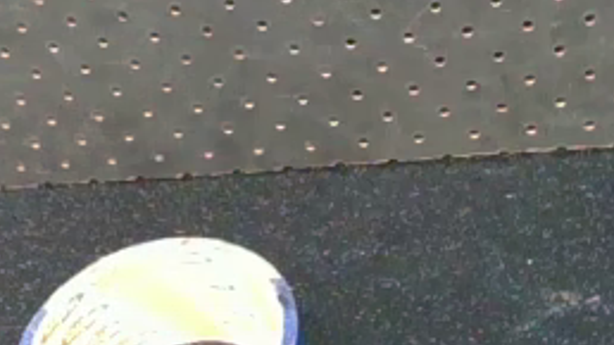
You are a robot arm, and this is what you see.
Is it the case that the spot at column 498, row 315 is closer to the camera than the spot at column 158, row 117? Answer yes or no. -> yes
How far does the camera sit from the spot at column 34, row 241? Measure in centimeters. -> 37.5
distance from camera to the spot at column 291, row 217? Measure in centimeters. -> 36.1
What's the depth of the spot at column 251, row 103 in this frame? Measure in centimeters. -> 37.1
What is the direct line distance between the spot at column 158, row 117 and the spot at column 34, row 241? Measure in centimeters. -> 8.4
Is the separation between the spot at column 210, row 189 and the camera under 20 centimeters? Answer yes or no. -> no
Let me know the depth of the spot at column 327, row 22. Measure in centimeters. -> 34.3
